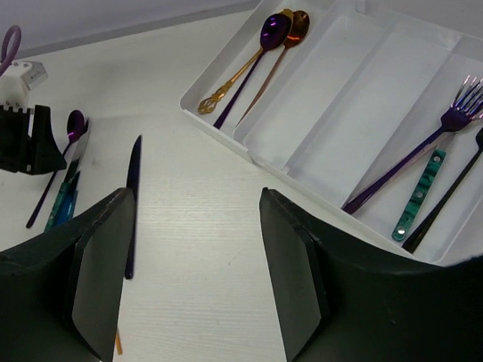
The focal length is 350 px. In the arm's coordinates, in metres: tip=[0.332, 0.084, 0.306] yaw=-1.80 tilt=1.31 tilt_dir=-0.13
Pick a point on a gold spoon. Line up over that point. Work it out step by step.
Gold spoon: at (301, 20)
Where the gripper would land: (282, 269)
Offset right in the image ~ 0.064 m
Offset up in the image ~ 0.341 m
Image right, in the arm's axes = (cos(yaw), sin(yaw)) = (cos(-1.80), sin(-1.80)) = (-0.227, -0.974)
Image up, in the arm's axes = (-sin(yaw), cos(yaw)) = (0.974, -0.227)
Move = offset right * image right + offset up * image up = 0.064 * (-0.227, -0.974) + 0.341 * (0.974, -0.227) = (0.318, -0.140) m
New position = tip + move = (0.332, 0.084) + (0.318, -0.140) = (0.650, -0.056) m
Length of the move = sqrt(0.318**2 + (-0.140)**2) = 0.347 m
Already lined up (within 0.02 m)? 0.347 >= 0.02, so no
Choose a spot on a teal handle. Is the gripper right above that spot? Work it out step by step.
Teal handle: at (403, 227)
Where the gripper would land: (282, 269)
Offset right in the image ~ 0.133 m
Offset up in the image ~ 0.038 m
Image right, in the arm's axes = (cos(yaw), sin(yaw)) = (cos(-1.80), sin(-1.80)) = (-0.227, -0.974)
Image up, in the arm's axes = (-sin(yaw), cos(yaw)) = (0.974, -0.227)
Move = offset right * image right + offset up * image up = 0.133 * (-0.227, -0.974) + 0.038 * (0.974, -0.227) = (0.007, -0.138) m
New position = tip + move = (0.332, 0.084) + (0.007, -0.138) = (0.339, -0.054) m
Length of the move = sqrt(0.007**2 + (-0.138)**2) = 0.138 m
Lined up (within 0.02 m)? 0.138 >= 0.02, so no
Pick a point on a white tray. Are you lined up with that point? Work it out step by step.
White tray: at (356, 94)
Where the gripper would land: (282, 269)
Offset right in the image ~ 0.118 m
Offset up in the image ~ 0.215 m
Image right, in the arm's axes = (cos(yaw), sin(yaw)) = (cos(-1.80), sin(-1.80)) = (-0.227, -0.974)
Image up, in the arm's axes = (-sin(yaw), cos(yaw)) = (0.974, -0.227)
Move = offset right * image right + offset up * image up = 0.118 * (-0.227, -0.974) + 0.215 * (0.974, -0.227) = (0.183, -0.164) m
New position = tip + move = (0.332, 0.084) + (0.183, -0.164) = (0.515, -0.080) m
Length of the move = sqrt(0.183**2 + (-0.164)**2) = 0.246 m
Lined up (within 0.02 m)? 0.246 >= 0.02, so no
